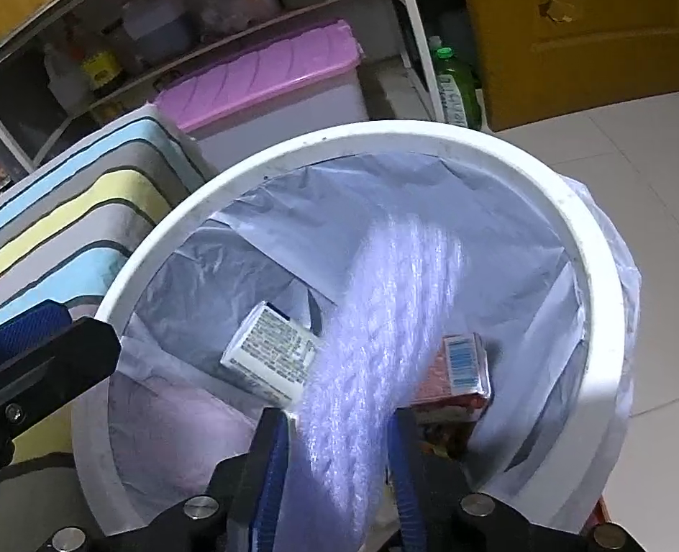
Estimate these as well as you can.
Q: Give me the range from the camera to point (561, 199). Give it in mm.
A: 144
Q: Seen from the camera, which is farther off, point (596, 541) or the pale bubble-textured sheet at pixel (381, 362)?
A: pale bubble-textured sheet at pixel (381, 362)
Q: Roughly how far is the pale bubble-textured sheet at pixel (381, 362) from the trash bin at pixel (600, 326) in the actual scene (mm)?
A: 65
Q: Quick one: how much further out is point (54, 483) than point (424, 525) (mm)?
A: 74
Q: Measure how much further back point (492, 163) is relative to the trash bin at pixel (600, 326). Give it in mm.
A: 68
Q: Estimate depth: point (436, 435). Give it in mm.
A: 208
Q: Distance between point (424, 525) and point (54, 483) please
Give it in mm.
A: 162
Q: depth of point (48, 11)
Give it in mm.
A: 606
